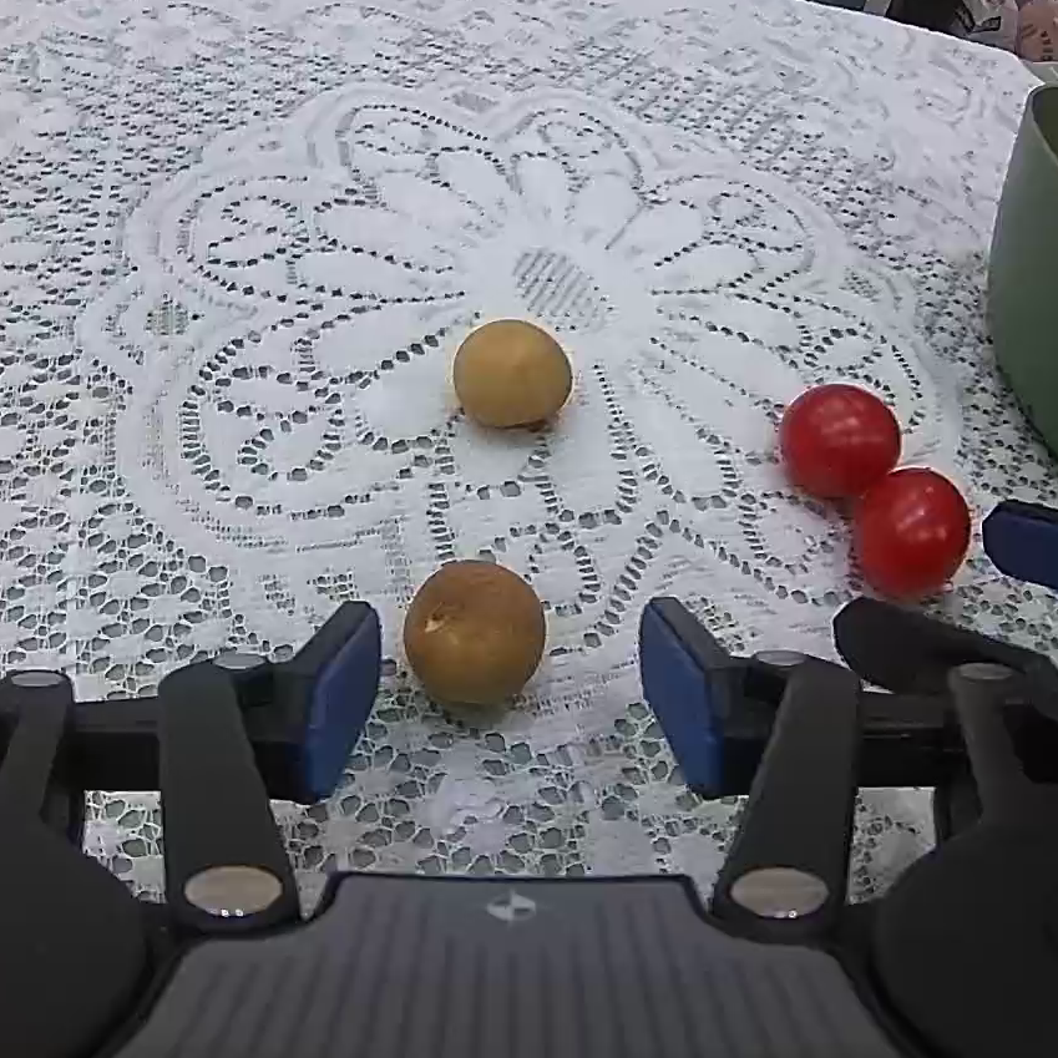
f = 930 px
Operator: Exchanging the round red tomato-like fruit at (840, 436) with the round brown fruit at (474, 633), does the round red tomato-like fruit at (840, 436) travel toward the image's left or right side?
Robot: left
Operator: To narrow the gap between the round brown fruit at (474, 633) and the round red tomato-like fruit at (840, 436) by nudging only the round red tomato-like fruit at (840, 436), which side of the round red tomato-like fruit at (840, 436) do you touch, right or left, in the camera's view?
Robot: right
Operator: Turn the image upside down: which of the round brown fruit at (474, 633) or the round red tomato-like fruit at (840, 436) would now appear lower?
Robot: the round red tomato-like fruit
